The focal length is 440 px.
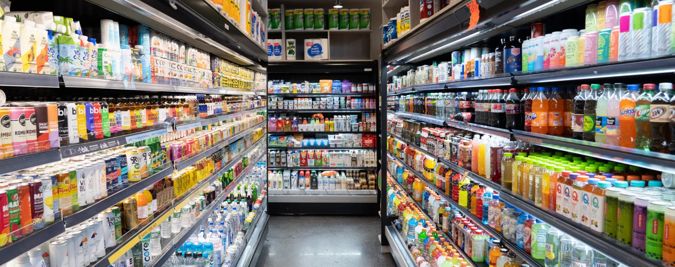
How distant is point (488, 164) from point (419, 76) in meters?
1.62

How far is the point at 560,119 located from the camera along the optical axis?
207 centimetres

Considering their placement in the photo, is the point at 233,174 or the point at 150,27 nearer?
the point at 150,27

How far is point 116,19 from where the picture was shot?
92.4 inches

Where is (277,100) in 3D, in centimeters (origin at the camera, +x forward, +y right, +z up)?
(718, -99, 55)

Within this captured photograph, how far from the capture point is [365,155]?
706 cm

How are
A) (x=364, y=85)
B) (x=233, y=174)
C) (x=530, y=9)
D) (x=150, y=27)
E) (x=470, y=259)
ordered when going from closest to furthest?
1. (x=530, y=9)
2. (x=150, y=27)
3. (x=470, y=259)
4. (x=233, y=174)
5. (x=364, y=85)

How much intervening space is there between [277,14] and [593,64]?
5691 mm

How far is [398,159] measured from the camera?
512 centimetres

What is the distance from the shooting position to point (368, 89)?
704cm

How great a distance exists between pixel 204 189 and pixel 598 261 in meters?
2.72

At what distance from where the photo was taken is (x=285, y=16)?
6.81 metres

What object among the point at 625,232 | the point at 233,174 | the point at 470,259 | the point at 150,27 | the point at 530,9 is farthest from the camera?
the point at 233,174

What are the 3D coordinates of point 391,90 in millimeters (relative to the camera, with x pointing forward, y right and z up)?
(5512, 687, 544)

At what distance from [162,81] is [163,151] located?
0.43 metres

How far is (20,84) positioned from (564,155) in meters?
2.48

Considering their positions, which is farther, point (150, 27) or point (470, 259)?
point (470, 259)

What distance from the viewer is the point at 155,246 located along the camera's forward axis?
2.60m

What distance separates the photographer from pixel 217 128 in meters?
3.92

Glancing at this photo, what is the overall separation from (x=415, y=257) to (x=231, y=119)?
2.47 meters

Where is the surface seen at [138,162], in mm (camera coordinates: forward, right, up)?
(2248, -1028, -149)

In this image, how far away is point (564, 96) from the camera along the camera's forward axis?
2.13 m

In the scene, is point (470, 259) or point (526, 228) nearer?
point (526, 228)
